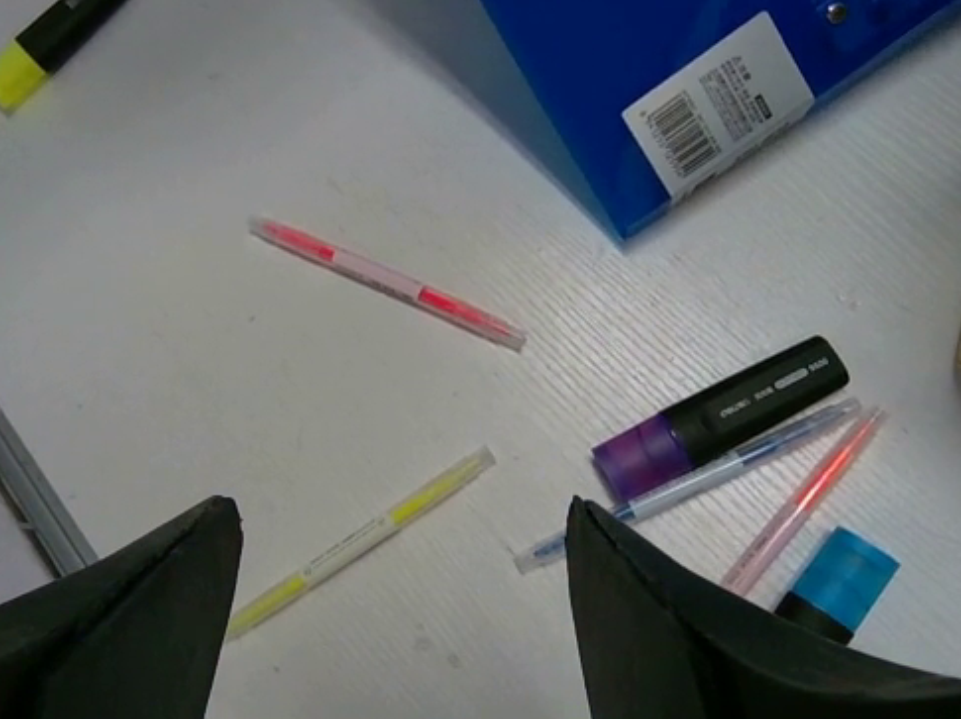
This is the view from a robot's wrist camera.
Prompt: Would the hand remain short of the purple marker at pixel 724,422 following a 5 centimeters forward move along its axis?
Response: Yes.

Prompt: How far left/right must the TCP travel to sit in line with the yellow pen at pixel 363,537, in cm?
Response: 2.6 centimeters to the left to line up with the yellow pen at pixel 363,537.

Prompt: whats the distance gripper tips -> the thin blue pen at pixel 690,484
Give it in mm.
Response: Around 203 millimeters, I'd say.

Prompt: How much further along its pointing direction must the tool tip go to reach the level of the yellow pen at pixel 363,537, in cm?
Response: Around 10.2 centimeters to go.

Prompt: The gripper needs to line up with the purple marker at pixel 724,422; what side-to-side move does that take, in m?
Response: Around 0.122 meters to the right.

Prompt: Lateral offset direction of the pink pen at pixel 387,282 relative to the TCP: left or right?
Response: Easy: left.

